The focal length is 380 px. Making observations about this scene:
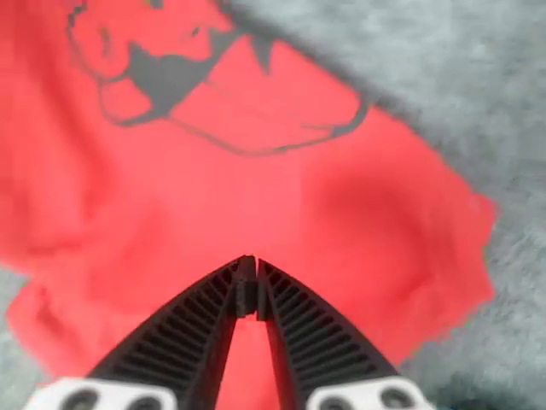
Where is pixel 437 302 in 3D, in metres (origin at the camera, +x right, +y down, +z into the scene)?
(0.079, 0.049, 0.194)

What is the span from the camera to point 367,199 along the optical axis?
0.578 ft

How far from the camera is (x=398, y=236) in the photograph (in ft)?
0.60

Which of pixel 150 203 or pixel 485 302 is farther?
pixel 485 302

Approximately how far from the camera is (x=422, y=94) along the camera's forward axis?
16.2 centimetres

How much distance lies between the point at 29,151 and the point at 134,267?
6.7 cm

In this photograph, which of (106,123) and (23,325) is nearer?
(106,123)

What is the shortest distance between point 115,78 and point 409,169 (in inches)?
5.08

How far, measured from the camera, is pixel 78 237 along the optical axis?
17.4cm

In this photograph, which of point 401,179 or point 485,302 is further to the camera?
point 485,302

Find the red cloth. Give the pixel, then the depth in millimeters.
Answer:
(257, 171), 169 millimeters

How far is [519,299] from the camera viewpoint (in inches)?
7.88

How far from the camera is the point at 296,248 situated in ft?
0.60

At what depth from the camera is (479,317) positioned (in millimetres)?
203

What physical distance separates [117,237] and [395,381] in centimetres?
14.1

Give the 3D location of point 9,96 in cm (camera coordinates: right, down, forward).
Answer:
(-10.8, -4.3, 15.2)

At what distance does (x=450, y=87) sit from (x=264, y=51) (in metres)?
0.08

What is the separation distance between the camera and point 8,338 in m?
0.20
